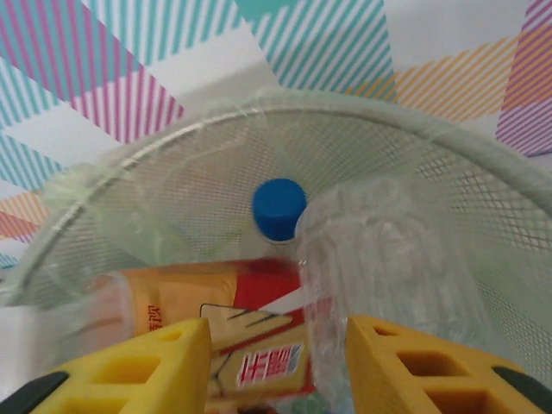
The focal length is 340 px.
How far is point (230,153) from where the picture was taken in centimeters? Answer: 16.5 centimetres
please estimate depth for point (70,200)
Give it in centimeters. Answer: 16.8 centimetres
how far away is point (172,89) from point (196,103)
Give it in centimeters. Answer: 2.3 centimetres
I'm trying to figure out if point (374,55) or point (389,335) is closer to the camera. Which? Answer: Point (389,335)
